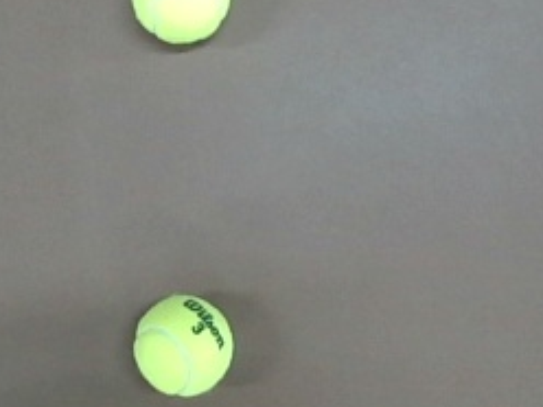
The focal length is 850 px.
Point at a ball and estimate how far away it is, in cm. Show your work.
Location: (185, 344)
Opposite edges: (177, 394), (191, 296)
Size in pixels = √((191 − 177)² + (394 − 296)²) = 99 px
True size ≈ 6.5 cm
Depth = focal length × true size ÷ size in pixels = 850 × 6.5 ÷ 99 = 55.8 cm
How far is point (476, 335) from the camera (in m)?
0.621
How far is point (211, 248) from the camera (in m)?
0.624
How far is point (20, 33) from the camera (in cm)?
63.0
